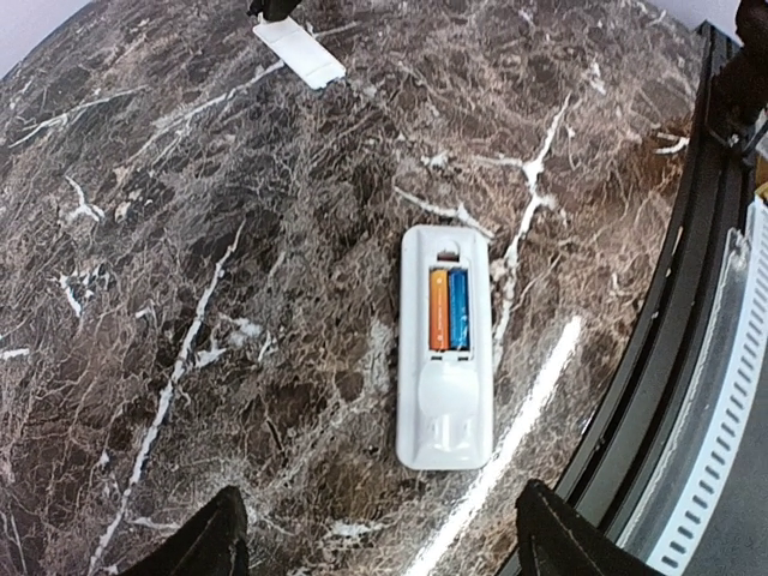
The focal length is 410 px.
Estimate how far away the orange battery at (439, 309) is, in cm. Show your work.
Real span ≈ 4.2 cm
Opposite edges: (439, 270), (439, 349)
Apparent span = 349 - 270 = 79 px
Distance = focal length × real span / apparent span = 410 × 4.2 / 79 = 21.8 cm
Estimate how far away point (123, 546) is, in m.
0.180
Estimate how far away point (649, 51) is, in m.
0.325
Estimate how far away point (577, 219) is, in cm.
25.1
